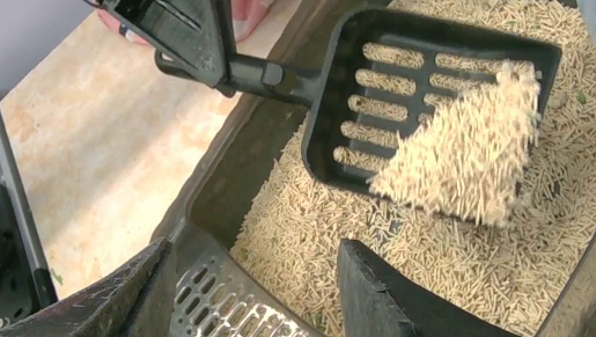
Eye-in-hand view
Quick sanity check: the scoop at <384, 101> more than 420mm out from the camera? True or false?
False.
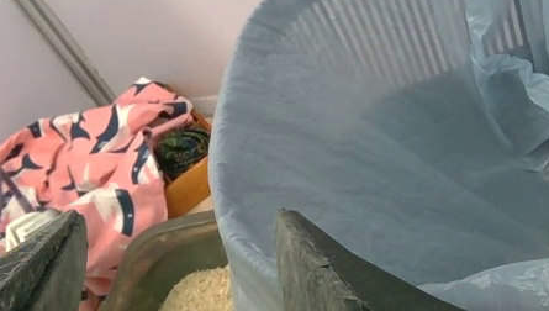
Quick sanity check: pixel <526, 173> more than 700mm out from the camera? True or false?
False.
